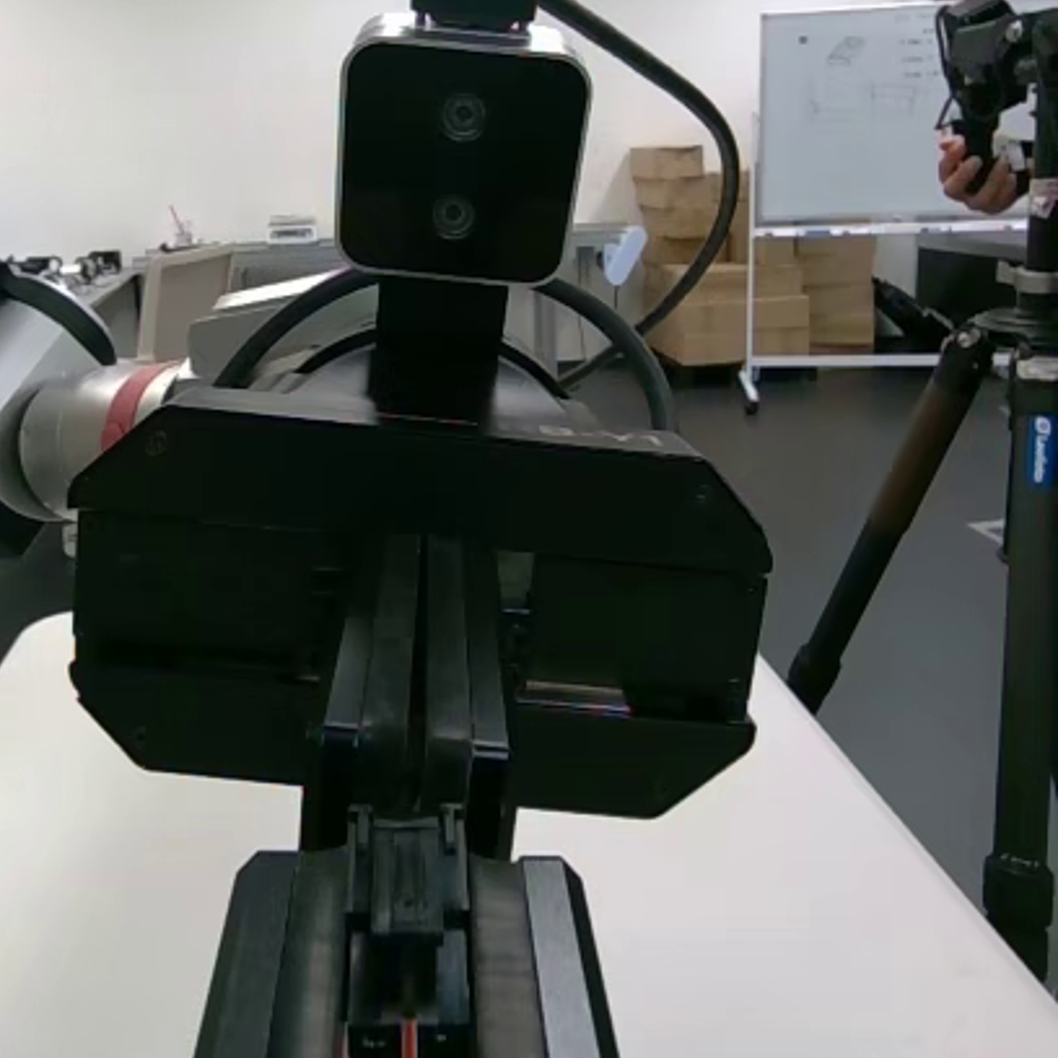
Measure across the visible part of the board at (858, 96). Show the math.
Real size ≈ 92.7 cm
Edges: (856, 10), (861, 222)
Size in pixels = √((861 - 856)² + (222 - 10)²) = 212 px
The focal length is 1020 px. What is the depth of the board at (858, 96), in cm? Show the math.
Distance from the camera = focal length × real size / size in pixels = 1020 × 92.7 / 212 = 446.0 cm
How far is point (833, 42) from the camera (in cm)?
447.3
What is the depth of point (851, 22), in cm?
444.7
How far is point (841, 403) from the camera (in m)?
4.79
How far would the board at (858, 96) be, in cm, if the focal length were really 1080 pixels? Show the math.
Distance from the camera = focal length × real size / size in pixels = 1080 × 92.7 / 212 = 472.2 cm
